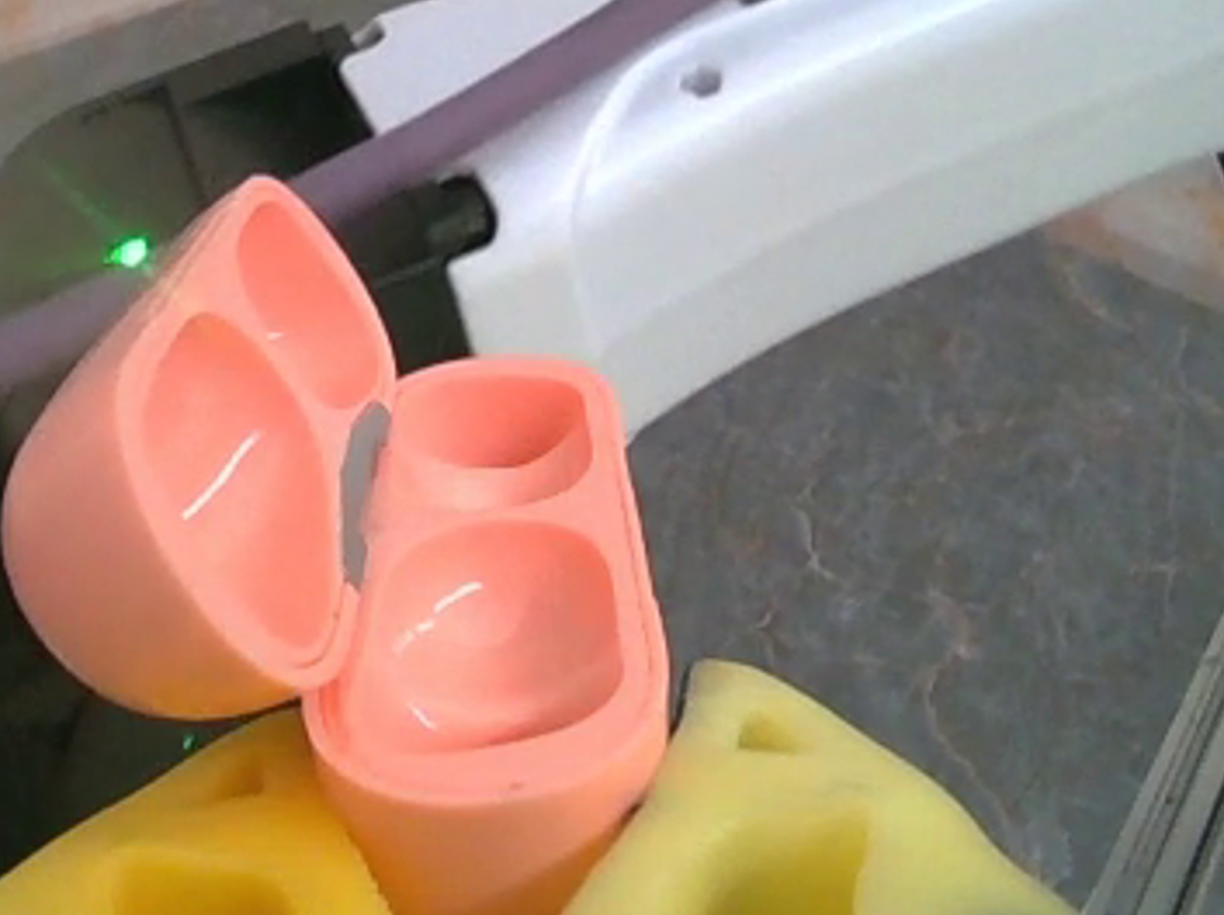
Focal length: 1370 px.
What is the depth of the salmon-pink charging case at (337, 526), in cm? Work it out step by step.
Actual size ≈ 4.0 cm
Endpoints: (135, 308), (616, 828)
Apparent size = √((616 - 135)² + (828 - 308)²) = 708 px
Distance from the camera = focal length × actual size / apparent size = 1370 × 4.0 / 708 = 7.7 cm
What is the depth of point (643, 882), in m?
0.07
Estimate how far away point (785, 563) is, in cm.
56.2
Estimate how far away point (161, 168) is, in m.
0.19
